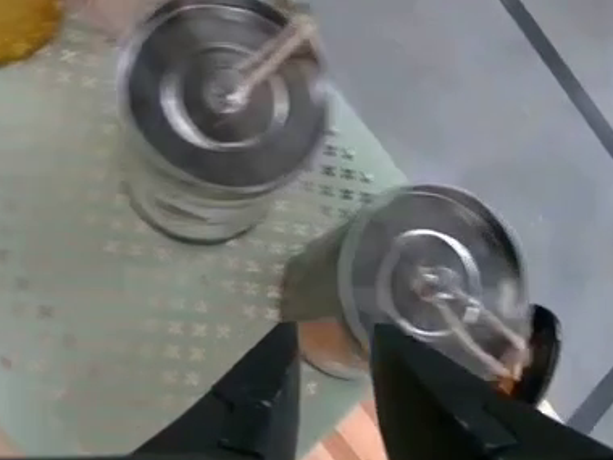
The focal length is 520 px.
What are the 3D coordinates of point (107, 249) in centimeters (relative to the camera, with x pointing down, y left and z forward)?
(0.9, 9.2, 23.9)

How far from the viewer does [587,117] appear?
5.634ft

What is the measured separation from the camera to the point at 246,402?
0.225 ft

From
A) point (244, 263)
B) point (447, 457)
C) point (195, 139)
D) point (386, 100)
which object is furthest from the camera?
point (386, 100)

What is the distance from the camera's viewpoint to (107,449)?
0.721 feet

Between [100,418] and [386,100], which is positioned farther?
[386,100]

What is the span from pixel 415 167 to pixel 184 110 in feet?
4.469

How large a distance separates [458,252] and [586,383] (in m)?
1.574

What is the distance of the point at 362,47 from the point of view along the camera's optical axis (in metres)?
1.516

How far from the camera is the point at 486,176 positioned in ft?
5.081

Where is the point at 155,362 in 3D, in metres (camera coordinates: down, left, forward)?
(0.060, 0.069, 0.234)

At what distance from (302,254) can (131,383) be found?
98 millimetres

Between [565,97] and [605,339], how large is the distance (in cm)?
76.7

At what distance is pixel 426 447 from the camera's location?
0.074 meters

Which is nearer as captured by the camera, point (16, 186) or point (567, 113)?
point (16, 186)

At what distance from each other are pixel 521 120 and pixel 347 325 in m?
1.634

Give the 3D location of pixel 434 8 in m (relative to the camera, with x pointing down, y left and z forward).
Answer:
(-0.672, -0.389, 1.623)

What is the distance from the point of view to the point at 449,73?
5.209 ft

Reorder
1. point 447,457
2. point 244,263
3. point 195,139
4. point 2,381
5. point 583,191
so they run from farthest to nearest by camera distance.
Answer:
point 583,191 > point 244,263 > point 2,381 > point 195,139 > point 447,457

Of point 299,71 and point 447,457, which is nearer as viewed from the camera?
point 447,457

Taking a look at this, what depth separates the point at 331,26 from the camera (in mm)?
1502

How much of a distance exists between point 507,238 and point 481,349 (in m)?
0.044

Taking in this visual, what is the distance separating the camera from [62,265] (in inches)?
9.10
